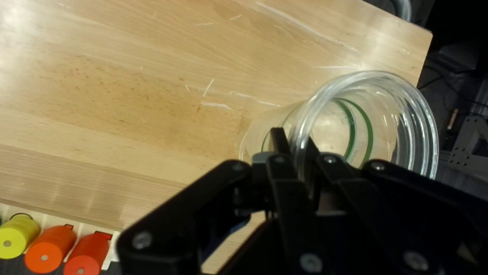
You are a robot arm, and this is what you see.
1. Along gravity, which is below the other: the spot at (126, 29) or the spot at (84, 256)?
the spot at (126, 29)
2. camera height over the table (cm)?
approximately 38.8 cm
